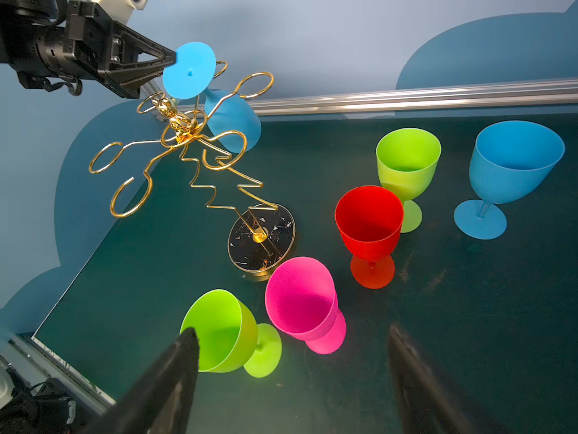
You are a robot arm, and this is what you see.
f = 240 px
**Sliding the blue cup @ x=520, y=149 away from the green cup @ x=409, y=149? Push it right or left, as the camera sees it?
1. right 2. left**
1.

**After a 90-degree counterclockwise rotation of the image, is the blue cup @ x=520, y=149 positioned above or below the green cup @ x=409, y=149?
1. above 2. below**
1.

